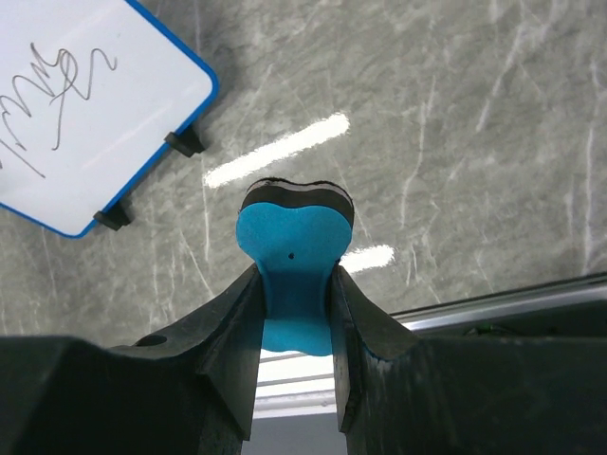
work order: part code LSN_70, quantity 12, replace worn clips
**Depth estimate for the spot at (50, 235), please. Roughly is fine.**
~52 cm

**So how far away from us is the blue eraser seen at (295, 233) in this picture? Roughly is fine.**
~12 cm

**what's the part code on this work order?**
the part code is LSN_70.

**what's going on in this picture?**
a black gripper is holding a blue object with a dark pad over a grey marbled surface, with a scribbled-on whiteboard off to the side.

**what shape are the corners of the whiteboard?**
rounded

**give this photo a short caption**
gripper holding a blue eraser

